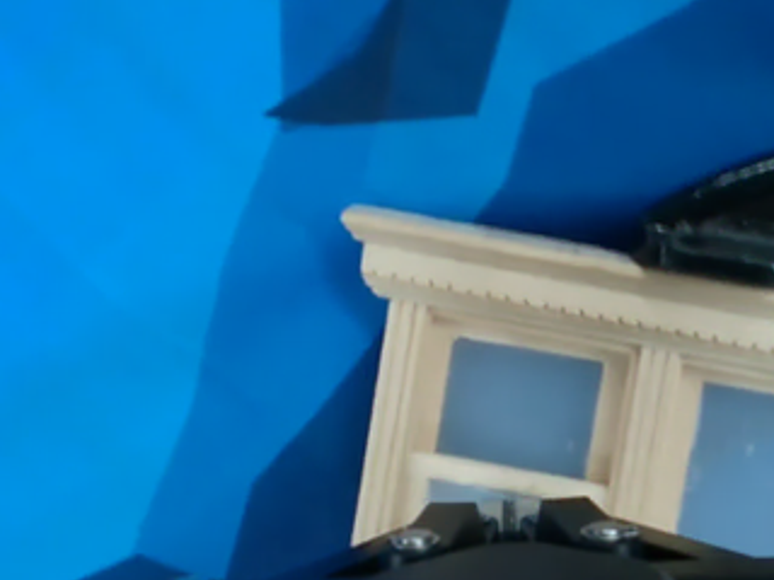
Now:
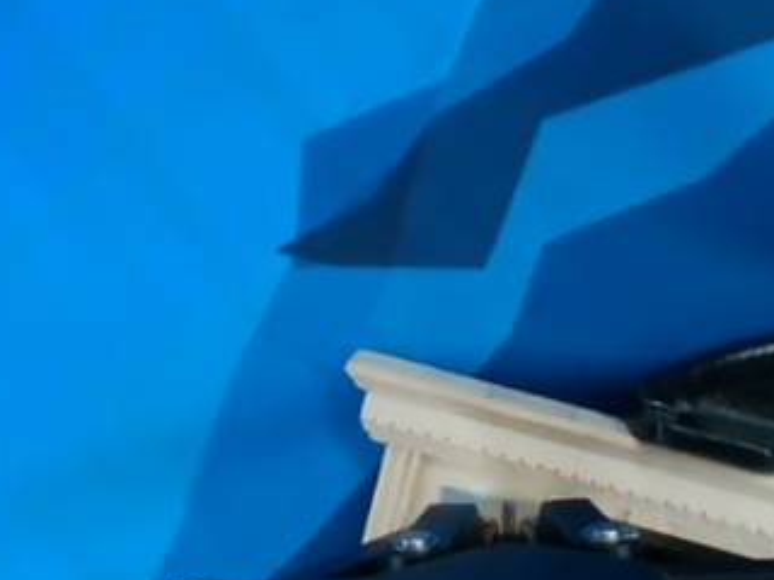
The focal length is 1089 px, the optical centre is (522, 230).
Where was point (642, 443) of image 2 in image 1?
[647, 271]
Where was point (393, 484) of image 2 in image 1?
[400, 341]
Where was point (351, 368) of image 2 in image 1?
[347, 220]
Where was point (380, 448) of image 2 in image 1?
[384, 303]
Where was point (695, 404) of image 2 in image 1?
[698, 228]
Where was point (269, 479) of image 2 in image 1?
[276, 348]
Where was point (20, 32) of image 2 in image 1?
out of view
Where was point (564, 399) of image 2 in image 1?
[566, 242]
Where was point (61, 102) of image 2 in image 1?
out of view
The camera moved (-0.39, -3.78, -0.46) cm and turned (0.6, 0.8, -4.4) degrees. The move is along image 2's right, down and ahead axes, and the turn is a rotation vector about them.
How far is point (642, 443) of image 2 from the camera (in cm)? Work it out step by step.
In image 1: (647, 271)
Lens distortion: small
Without the rotation = (647, 271) rotated by (-0.6, -0.8, 4.4) degrees = (628, 291)
Shift in y = 291 - 443 = -152 px
Pixels from centre = 291 - 230 = 61 px
Depth = (focal length * move down - pixels from centre * move ahead) / shift = (1089 * (-3.78) - 61 * (-0.46)) / (-152) = (-4116.42 - (-28.06)) / (-152) = -4088.36 / (-152) = 26.9 cm
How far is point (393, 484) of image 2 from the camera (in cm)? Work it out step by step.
In image 1: (400, 341)
Lens distortion: small
Without the rotation = (400, 341) rotated by (-0.6, -0.8, 4.4) degrees = (376, 342)
Shift in y = 342 - 484 = -142 px
Pixels from centre = 342 - 230 = 112 px
Depth = (focal length * move down - pixels from centre * move ahead) / shift = (1089 * (-3.78) - 112 * (-0.46)) / (-142) = (-4116.42 - (-51.52)) / (-142) = -4064.9 / (-142) = 28.6 cm
